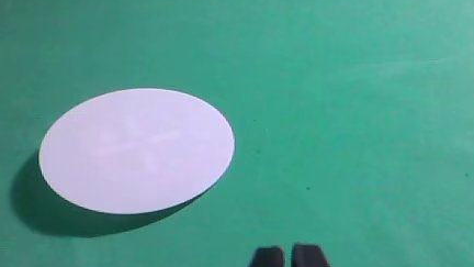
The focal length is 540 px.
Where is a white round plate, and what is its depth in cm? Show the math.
Location: (132, 152)
Edge pixels: (40, 151), (233, 151)
Size in the image = 233 - 40 = 193 px
True size ≈ 11.8 cm
Distance = focal length · true size / size in the image = 540 · 11.8 / 193 = 33.0 cm
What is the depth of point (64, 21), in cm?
50.3
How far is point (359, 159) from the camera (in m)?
0.33
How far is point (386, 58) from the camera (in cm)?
41.6
